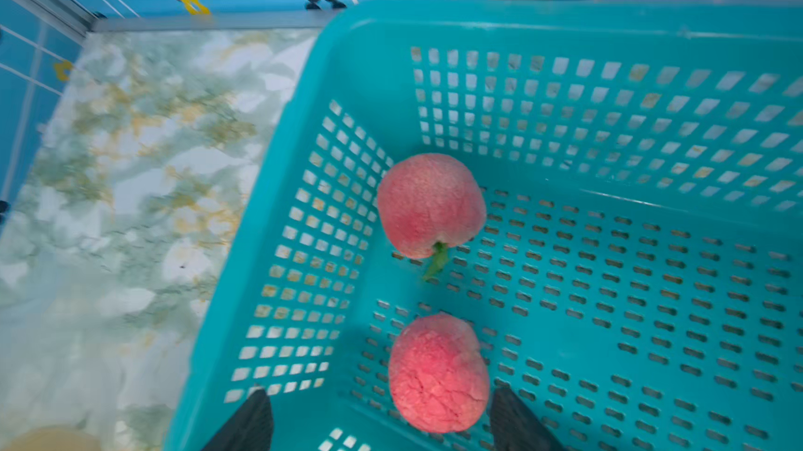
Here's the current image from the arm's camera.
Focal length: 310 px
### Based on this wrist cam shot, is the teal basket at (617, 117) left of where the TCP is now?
No

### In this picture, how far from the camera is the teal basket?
6.6 inches

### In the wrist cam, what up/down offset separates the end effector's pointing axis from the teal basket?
2.5 inches up

